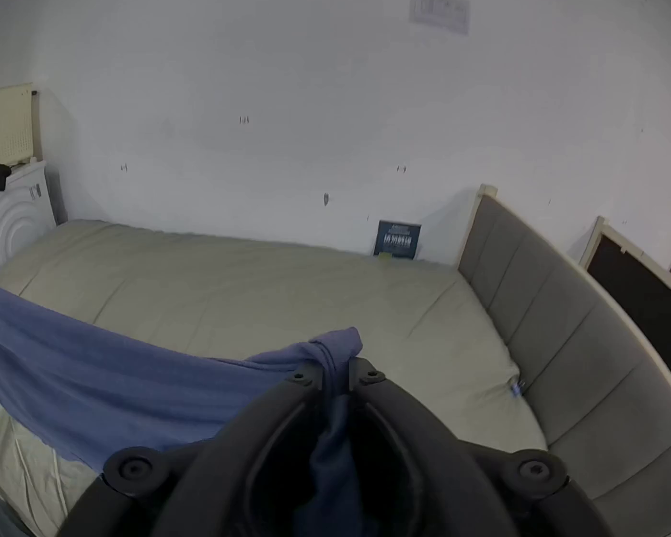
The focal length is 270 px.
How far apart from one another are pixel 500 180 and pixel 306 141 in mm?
798

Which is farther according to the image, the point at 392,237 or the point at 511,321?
the point at 392,237

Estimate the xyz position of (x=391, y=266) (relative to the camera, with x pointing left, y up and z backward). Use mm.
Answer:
(-210, 7, -1003)

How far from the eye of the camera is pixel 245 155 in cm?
95.4

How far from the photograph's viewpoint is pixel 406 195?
1.017 meters

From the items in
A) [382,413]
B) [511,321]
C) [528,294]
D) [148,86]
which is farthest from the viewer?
[148,86]

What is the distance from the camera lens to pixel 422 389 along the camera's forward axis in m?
0.547

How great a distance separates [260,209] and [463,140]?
85.2cm

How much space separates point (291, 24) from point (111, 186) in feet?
3.705

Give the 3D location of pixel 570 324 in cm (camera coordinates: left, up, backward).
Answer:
(-48.9, -12.8, -42.3)

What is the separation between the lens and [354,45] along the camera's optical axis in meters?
0.724

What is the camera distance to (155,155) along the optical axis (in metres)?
0.949

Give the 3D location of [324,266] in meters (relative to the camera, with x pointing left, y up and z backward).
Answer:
(0.040, 0.007, -0.955)

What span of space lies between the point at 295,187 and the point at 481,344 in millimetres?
839

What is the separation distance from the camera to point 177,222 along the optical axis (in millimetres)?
1114

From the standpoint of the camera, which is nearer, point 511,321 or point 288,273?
point 511,321

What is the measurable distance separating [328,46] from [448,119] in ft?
1.671

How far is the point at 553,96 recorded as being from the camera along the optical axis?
2.377 ft

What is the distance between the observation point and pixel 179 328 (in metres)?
0.618

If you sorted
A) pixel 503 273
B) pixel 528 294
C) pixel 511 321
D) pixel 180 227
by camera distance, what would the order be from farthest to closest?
pixel 180 227 > pixel 503 273 > pixel 511 321 > pixel 528 294

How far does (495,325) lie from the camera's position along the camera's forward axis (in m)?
0.711

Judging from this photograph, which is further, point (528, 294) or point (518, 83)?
point (518, 83)

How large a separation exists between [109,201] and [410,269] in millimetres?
1497
